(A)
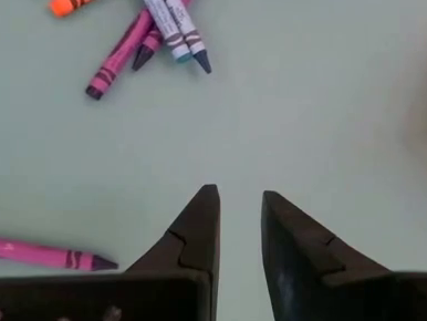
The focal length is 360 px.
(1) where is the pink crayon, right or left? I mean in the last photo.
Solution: left
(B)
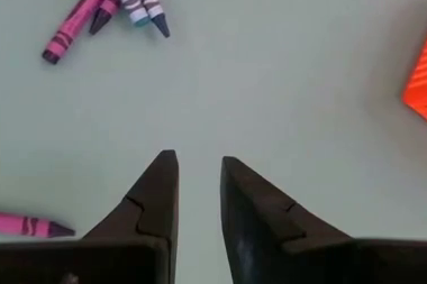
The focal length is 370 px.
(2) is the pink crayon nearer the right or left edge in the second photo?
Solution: left
